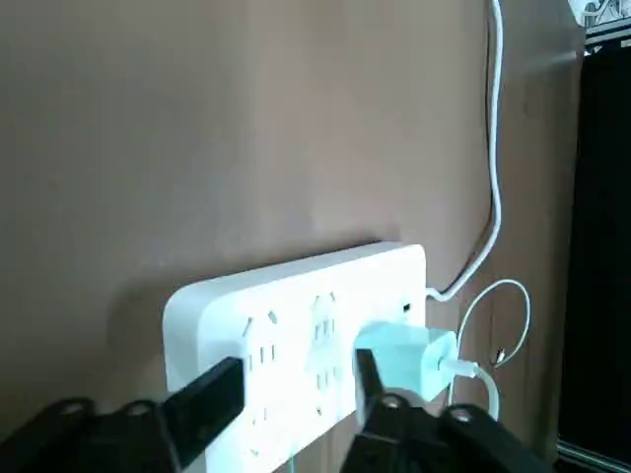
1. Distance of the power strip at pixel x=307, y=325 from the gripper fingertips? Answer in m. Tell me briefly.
About 0.029 m from the power strip at pixel x=307, y=325.
